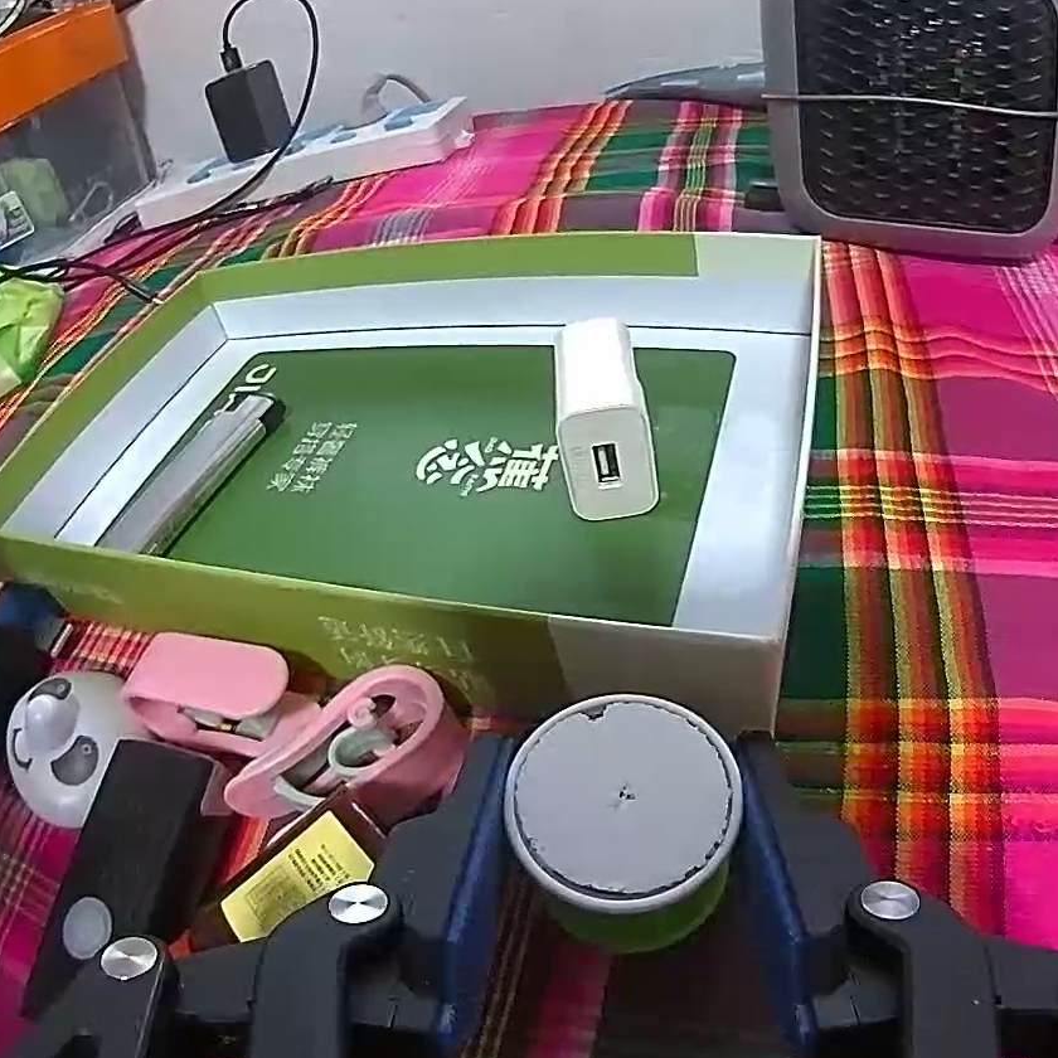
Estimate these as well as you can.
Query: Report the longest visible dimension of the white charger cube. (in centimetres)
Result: 5.1
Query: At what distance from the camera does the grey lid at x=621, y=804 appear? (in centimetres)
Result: 10.5
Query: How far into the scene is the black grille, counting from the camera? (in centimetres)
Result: 20.7
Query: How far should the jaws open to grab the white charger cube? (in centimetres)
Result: 2.0
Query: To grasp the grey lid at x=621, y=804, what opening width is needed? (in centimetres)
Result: 3.1
